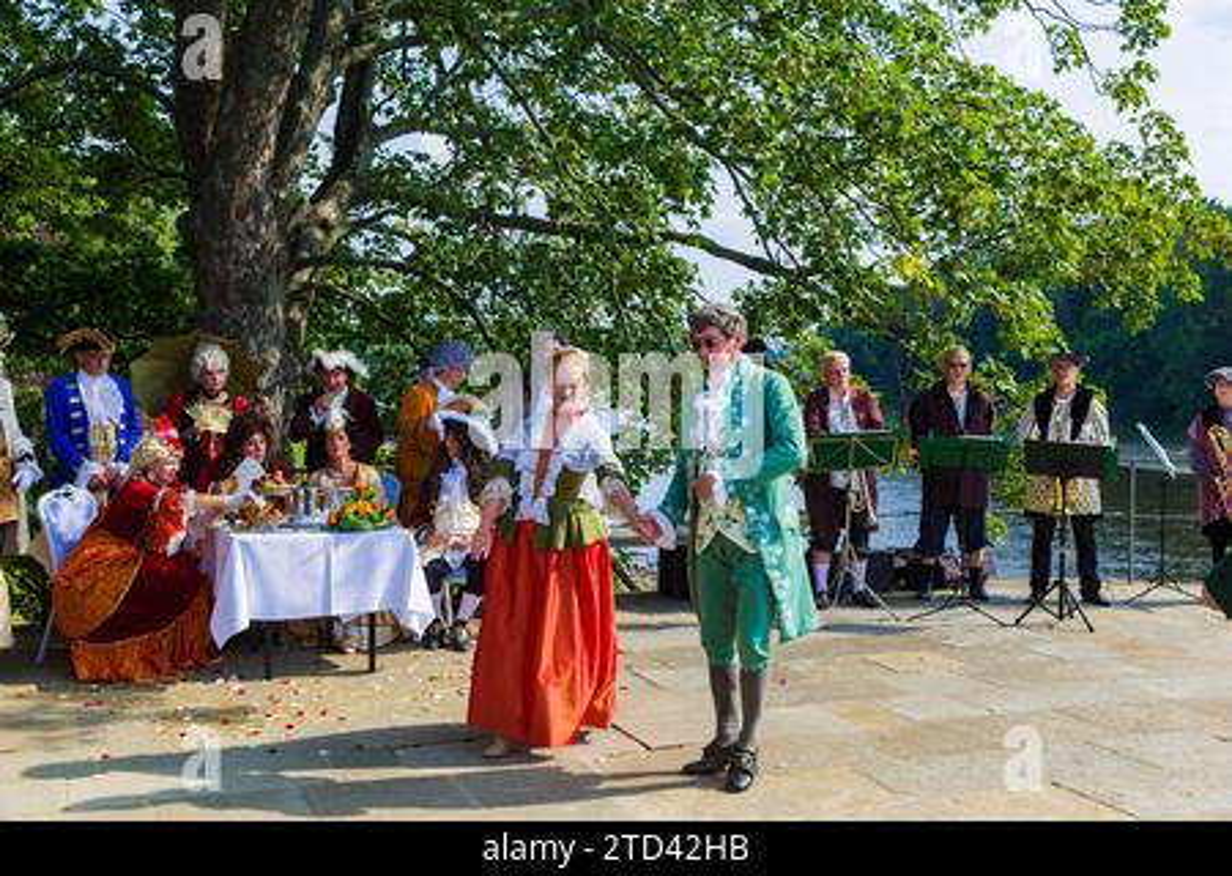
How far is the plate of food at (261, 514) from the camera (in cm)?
836.7
